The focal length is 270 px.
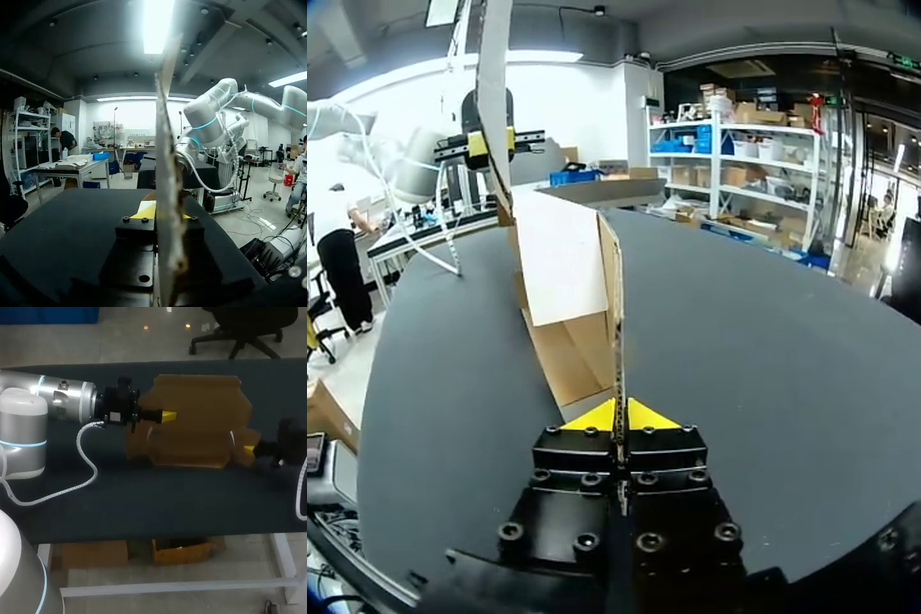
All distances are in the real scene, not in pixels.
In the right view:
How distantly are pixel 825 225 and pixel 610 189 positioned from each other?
2.01m

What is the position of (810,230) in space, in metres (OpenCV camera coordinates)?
(1.753, -0.688, 1.874)

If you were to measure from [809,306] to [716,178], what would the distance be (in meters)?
2.83

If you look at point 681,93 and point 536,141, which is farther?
point 681,93

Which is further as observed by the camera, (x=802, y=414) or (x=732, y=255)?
(x=732, y=255)

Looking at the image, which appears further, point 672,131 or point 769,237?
point 672,131

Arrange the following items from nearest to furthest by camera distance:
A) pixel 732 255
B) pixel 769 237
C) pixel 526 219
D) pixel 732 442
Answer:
pixel 526 219 → pixel 732 442 → pixel 732 255 → pixel 769 237

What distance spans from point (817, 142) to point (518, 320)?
254.6cm

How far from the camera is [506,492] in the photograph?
0.13 meters

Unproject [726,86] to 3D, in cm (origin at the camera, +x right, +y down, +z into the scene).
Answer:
(135.5, -274.7, 227.7)

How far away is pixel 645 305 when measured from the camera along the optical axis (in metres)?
0.32

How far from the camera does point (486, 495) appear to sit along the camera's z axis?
122 mm

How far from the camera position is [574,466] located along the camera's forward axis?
2.93 inches

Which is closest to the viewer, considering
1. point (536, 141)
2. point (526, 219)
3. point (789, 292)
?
point (526, 219)

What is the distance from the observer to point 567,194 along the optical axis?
1882mm

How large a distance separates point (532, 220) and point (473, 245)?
620 mm

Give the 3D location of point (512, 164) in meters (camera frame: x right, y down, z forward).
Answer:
(-1.163, -1.609, 2.589)

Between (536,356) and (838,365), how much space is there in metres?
0.30

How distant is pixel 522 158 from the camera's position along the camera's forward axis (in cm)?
264.1

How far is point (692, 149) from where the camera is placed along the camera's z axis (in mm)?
2738

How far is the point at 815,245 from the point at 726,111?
1.64 metres

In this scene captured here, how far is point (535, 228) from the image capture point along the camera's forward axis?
101 millimetres

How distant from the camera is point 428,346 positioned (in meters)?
0.26
